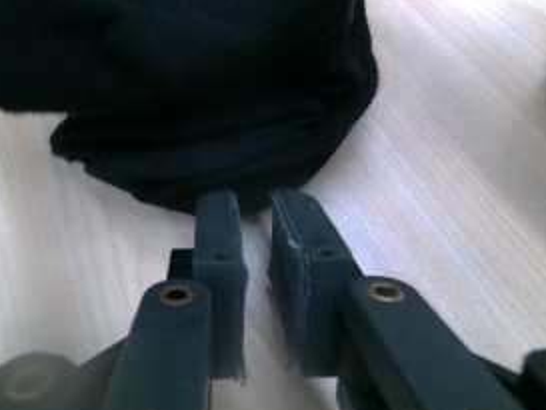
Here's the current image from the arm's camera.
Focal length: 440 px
More than 7 centimetres between the camera and the spot at (471, 61)? Answer yes or no.
Answer:
Yes
What distance is the spot at (185, 157) from the camera at? [centimetres] No need to be exact.
Answer:
Roughly 10 centimetres
Please compute the straight-line distance between the spot at (245, 85) and the spot at (421, 79). [centimetres] No need to be exact.
Answer:
Roughly 7 centimetres
Between the spot at (235, 123) and the spot at (421, 79), which is nearer the lens?
Answer:
The spot at (235, 123)
the spot at (41, 135) further from lens than the spot at (245, 85)
Answer yes or no.
Answer:
Yes
Could you estimate how far the spot at (469, 257) is from the camera? [centimetres] No need to be exact.
Answer:
Roughly 12 centimetres
